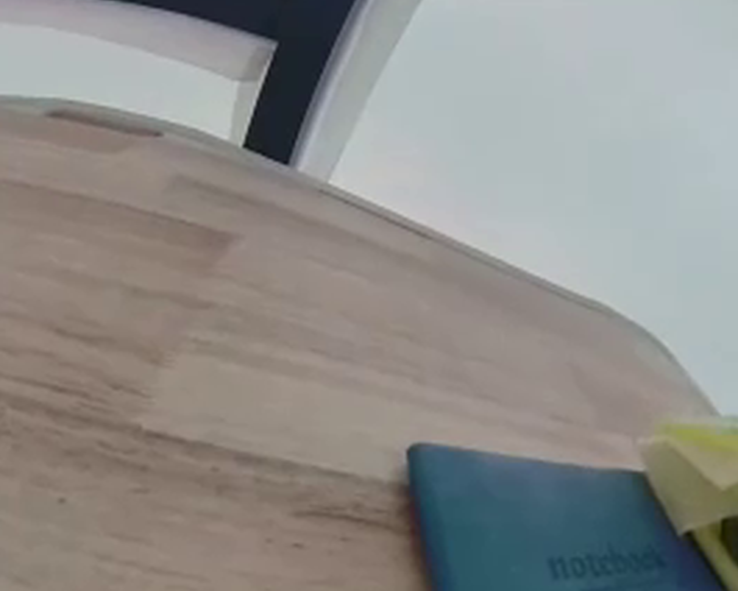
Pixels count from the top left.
quick check: the spot at 605,324 or the spot at 204,255 closer to cam? Reply in plain English.
Answer:
Of the spot at 605,324 and the spot at 204,255, the one in front from the camera's view is the spot at 204,255.
What is the depth separation between the spot at 530,556 and the spot at 583,335, the farther of the two? A rough figure will do. Reply in plain English.
Answer:
With the spot at 530,556 set to zero depth, the spot at 583,335 sits at 25 centimeters.
Where along the depth axis is the spot at 232,280, counting from the camera? A rough figure will do. Reply in plain English.
Answer:
The spot at 232,280 appears at a camera distance of 22 centimeters.
